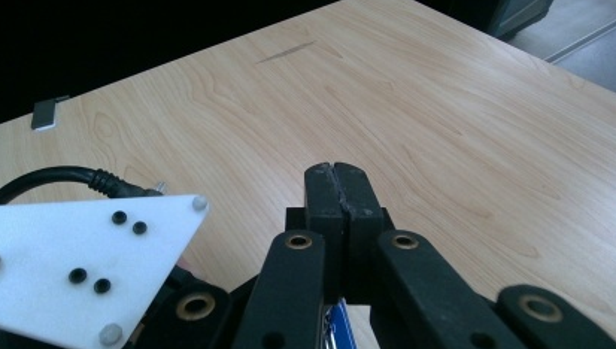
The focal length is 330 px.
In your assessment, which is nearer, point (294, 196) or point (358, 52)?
point (294, 196)

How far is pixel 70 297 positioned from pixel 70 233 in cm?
1.9

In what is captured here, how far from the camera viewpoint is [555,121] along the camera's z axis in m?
0.33

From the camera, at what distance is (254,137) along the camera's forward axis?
32.4cm

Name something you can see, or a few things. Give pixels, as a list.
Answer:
- stapler (337, 331)

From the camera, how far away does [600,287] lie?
22.8 centimetres

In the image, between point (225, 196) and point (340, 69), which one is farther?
point (340, 69)

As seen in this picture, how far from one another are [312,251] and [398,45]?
419 millimetres

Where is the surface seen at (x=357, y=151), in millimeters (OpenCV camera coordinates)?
(47, -22, 312)

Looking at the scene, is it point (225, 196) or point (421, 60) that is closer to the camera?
point (225, 196)

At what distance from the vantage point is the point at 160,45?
23.31 inches

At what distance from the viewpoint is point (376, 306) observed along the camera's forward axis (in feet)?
0.25

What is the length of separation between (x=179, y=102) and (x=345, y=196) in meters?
0.33

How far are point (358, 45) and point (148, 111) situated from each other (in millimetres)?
272

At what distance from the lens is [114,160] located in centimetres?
30.9

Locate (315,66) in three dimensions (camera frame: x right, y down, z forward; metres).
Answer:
(0.009, -0.134, 0.400)

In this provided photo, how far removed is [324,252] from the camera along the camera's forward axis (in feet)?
0.23

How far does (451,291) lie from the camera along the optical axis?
5.7 centimetres
